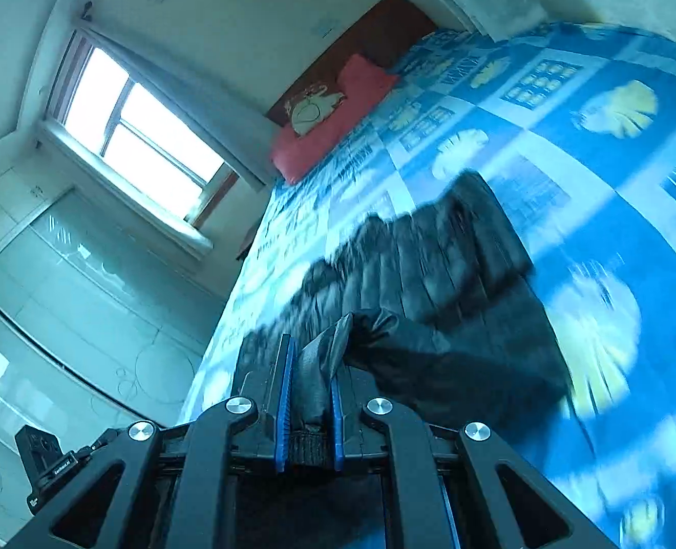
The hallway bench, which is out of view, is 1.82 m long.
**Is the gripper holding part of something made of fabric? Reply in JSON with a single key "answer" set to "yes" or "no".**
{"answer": "yes"}

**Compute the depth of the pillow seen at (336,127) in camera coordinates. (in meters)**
1.41 meters

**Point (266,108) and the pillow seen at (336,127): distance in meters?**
0.67 meters

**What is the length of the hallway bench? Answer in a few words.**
1.82 m

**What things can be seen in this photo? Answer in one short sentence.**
A gripper, a dark quilted garment, a bed with a patterned cover, pillows, a window and a curtain are in view.

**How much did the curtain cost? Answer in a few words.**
Can't tell from the photo.

